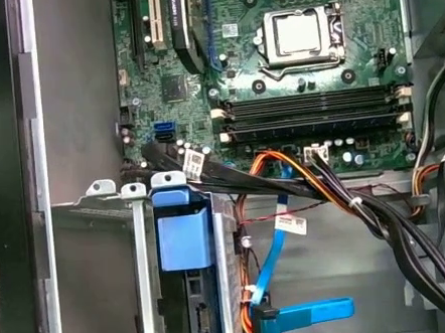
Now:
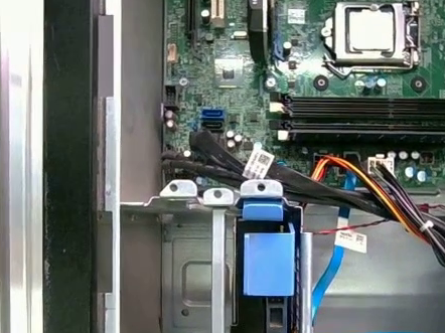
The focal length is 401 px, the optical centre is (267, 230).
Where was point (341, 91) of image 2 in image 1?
[278, 91]
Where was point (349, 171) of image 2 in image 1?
[284, 162]
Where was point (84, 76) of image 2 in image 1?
[9, 104]
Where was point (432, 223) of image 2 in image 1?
[360, 199]
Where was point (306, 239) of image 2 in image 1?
[216, 219]
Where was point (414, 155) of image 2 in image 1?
[348, 141]
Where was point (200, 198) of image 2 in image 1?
[119, 193]
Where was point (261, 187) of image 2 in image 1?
[167, 178]
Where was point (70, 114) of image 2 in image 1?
[1, 135]
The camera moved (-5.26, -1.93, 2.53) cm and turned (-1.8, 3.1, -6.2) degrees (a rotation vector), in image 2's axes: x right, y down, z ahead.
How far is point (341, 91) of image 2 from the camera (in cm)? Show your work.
Same point in image 1: (278, 91)
Lens distortion: small
With the camera's turn undone = (278, 91) rotated by (1.8, -3.1, 6.2) degrees = (272, 78)
Shift in x = 272 − 341 = -69 px
Pixels from centre = 272 − 267 = 5 px
Depth = (focal length × move right − pixels from centre × move ahead) ÷ shift = (401 × (-5.26) − 5 × 2.53) ÷ (-69) = (-2109.26 − 12.65) ÷ (-69) = -2121.91 ÷ (-69) = 30.8 cm
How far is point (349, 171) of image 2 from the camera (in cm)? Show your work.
Same point in image 1: (284, 162)
Lens distortion: small
With the camera's turn undone = (284, 162) rotated by (1.8, -3.1, 6.2) degrees = (270, 150)
Shift in x = 270 − 349 = -79 px
Pixels from centre = 270 − 267 = 3 px
Depth = (focal length × move right − pixels from centre × move ahead) ÷ shift = (401 × (-5.26) − 3 × 2.53) ÷ (-79) = (-2109.26 − 7.59) ÷ (-79) = -2116.85 ÷ (-79) = 26.8 cm
